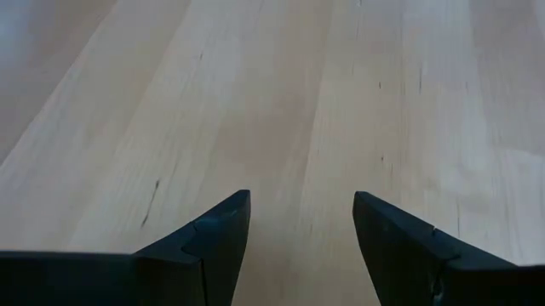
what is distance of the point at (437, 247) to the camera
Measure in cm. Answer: 6.4 cm
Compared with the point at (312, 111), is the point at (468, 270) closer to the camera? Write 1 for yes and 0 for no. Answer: 1
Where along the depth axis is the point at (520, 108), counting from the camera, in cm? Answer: 15.3 cm
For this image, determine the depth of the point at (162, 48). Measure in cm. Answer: 15.7 cm
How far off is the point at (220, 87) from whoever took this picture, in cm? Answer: 14.8 cm
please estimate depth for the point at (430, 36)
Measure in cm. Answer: 17.3 cm
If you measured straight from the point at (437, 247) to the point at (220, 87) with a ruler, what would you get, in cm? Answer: 12.2 cm
